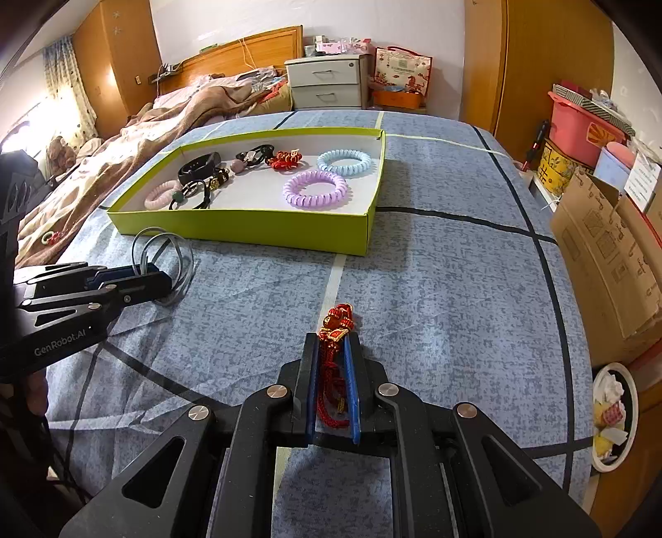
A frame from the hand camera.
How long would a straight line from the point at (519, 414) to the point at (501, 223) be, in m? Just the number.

0.15

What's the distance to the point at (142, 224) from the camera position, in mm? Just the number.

189

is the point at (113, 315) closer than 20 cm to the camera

yes

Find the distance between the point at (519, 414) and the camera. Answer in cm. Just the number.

9

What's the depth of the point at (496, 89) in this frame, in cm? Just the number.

60

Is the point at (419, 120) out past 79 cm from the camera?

no

